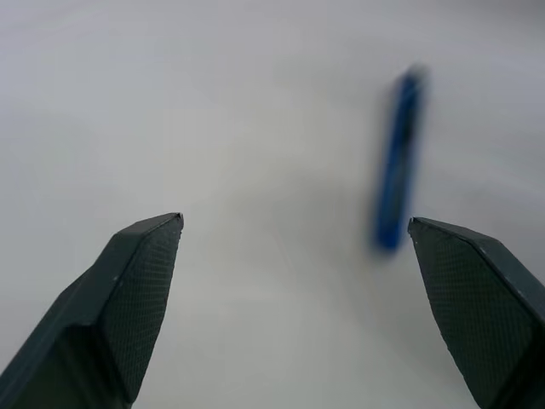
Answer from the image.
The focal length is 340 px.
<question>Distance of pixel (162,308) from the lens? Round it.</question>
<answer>Roughly 0.09 metres.</answer>
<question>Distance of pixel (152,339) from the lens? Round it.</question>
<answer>Roughly 0.08 metres.</answer>
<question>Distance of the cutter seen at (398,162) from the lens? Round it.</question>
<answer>Roughly 0.17 metres.</answer>
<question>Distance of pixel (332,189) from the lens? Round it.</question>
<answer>Roughly 0.16 metres.</answer>
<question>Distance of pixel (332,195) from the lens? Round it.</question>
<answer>Roughly 0.16 metres.</answer>
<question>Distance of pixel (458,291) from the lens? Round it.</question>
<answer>Roughly 0.08 metres.</answer>
